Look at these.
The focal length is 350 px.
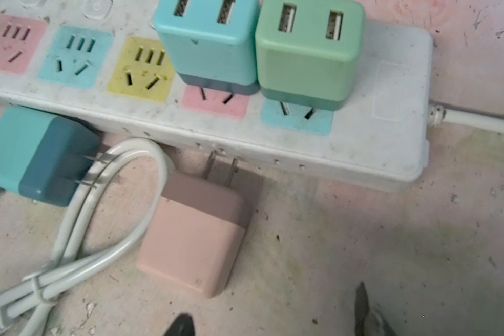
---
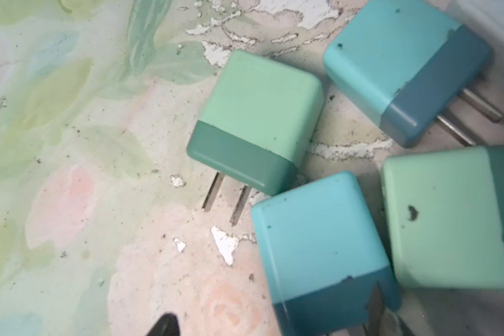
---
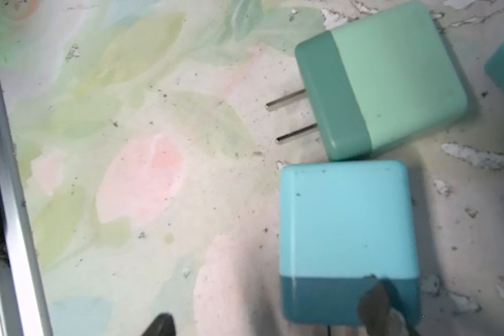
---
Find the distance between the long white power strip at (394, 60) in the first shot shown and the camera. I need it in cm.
17.5
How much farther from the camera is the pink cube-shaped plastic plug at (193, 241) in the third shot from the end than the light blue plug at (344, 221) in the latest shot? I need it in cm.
5.2
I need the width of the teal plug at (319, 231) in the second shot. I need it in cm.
4.0
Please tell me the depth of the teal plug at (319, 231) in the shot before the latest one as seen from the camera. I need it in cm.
11.7
